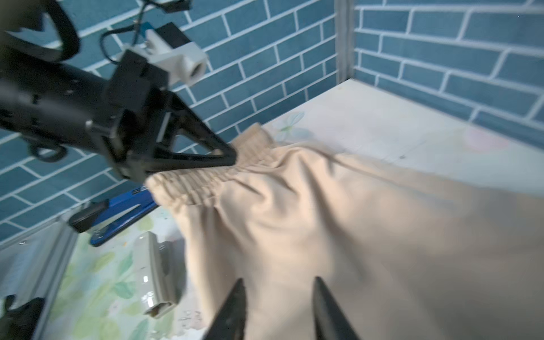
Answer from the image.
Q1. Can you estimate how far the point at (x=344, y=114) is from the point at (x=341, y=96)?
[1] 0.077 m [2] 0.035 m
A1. 1

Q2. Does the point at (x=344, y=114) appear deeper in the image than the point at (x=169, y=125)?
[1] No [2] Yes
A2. 2

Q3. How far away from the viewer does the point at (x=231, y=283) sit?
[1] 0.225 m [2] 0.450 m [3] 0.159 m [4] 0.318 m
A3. 1

